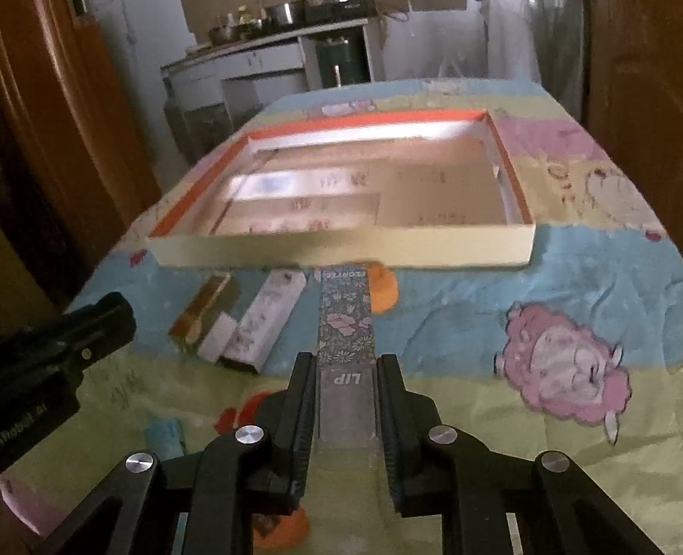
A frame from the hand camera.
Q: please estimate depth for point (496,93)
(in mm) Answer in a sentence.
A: Relative to the camera, point (496,93) sits at a depth of 516 mm.
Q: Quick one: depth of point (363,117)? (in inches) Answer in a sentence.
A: The camera is separated from point (363,117) by 15.7 in.
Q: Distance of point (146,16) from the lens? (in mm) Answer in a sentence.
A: The camera is separated from point (146,16) by 1887 mm.
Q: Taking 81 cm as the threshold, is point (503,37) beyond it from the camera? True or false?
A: True.
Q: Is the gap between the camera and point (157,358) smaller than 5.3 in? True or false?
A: False.
